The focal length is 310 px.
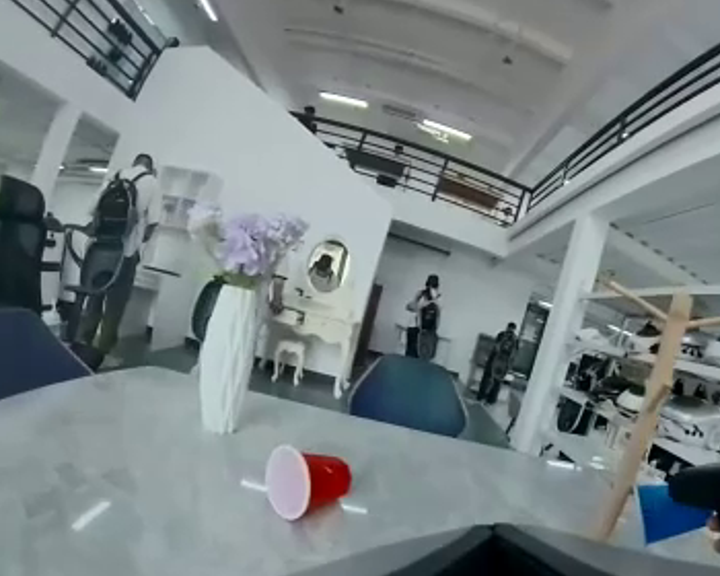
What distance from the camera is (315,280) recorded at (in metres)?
3.606

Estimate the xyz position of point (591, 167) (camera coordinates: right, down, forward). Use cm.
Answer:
(197.0, -126.2, 236.2)

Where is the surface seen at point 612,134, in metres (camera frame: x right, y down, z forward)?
(2.461, -1.880, 2.614)

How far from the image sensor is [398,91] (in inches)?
281.74

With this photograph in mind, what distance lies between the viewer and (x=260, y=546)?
0.239 metres

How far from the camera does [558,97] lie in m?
4.585

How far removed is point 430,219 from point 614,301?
11.011 feet

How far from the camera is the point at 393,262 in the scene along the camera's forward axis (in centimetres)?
573.3

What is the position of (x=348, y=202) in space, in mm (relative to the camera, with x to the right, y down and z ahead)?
(-145, -932, 3634)

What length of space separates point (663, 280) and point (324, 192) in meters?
4.365

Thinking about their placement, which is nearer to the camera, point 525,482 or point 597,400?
point 525,482

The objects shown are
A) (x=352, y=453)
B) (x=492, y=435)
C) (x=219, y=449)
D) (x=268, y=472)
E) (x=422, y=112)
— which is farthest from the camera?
(x=422, y=112)

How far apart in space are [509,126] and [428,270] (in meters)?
4.147

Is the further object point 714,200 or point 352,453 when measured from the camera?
point 714,200

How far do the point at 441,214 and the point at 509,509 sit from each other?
4.912m

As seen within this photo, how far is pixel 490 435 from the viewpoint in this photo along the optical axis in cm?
269.5

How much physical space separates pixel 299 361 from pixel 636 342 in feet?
9.555

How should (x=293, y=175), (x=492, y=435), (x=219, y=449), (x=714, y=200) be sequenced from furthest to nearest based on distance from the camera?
(x=293, y=175) → (x=492, y=435) → (x=714, y=200) → (x=219, y=449)

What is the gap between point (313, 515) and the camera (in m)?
0.297

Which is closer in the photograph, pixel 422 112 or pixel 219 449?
pixel 219 449

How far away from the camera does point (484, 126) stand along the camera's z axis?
7.060 meters

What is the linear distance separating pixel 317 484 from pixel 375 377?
87.1cm

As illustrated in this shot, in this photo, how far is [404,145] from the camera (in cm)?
526.4
